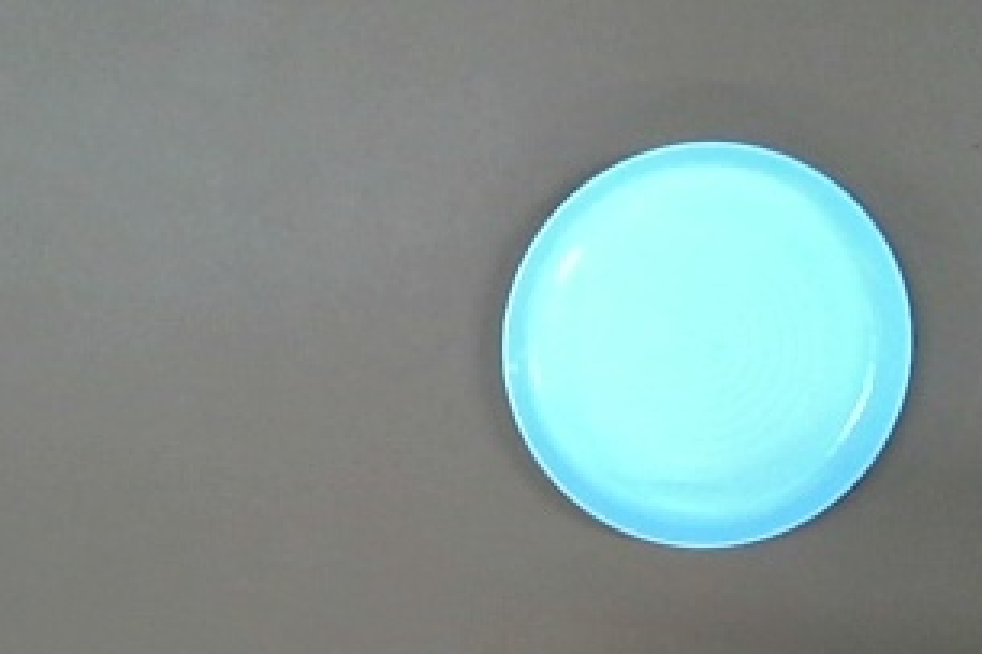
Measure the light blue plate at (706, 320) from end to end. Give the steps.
True span ≈ 18.5 cm
Endpoints: (503, 344), (909, 344)
Span in the image = 909 - 503 = 406 px
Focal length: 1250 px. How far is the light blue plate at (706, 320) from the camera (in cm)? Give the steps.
Depth = focal length · true span / span in the image = 1250 · 18.5 / 406 = 57.0 cm
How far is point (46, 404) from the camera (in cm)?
63.0
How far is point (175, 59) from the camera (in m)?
0.599
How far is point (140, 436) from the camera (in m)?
0.627
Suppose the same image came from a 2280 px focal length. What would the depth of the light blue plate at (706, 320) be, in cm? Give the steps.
Depth = focal length · true span / span in the image = 2280 · 18.5 / 406 = 103.9 cm
